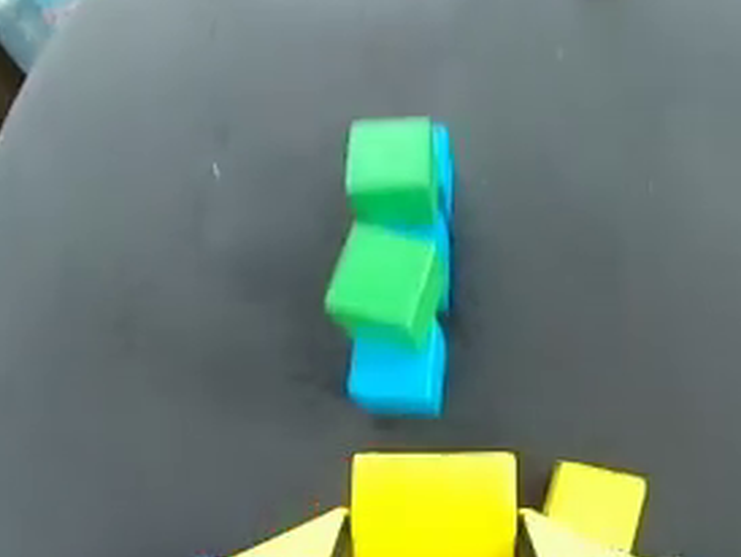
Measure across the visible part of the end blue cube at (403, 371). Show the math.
Real size ≈ 3.4 cm
Endpoints: (350, 371), (444, 371)
Apparent size = 444 − 350 = 94 px
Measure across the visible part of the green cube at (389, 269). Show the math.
Real size ≈ 3.5 cm
Endpoints: (372, 335), (399, 233)
Apparent size = √((399 − 372)² + (335 − 233)²) = 106 px
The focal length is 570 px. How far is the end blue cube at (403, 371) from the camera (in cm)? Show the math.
Distance = focal length × real size / apparent size = 570 × 3.4 / 94 = 20.6 cm
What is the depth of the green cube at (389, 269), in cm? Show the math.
Distance = focal length × real size / apparent size = 570 × 3.5 / 106 = 18.8 cm
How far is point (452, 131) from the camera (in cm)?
27.7
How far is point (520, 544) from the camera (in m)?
0.10
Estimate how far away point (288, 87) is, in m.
0.30
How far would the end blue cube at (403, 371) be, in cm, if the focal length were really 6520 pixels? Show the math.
Distance = focal length × real size / apparent size = 6520 × 3.4 / 94 = 235.8 cm
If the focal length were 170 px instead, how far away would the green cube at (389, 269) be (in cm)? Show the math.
Distance = focal length × real size / apparent size = 170 × 3.5 / 106 = 5.6 cm
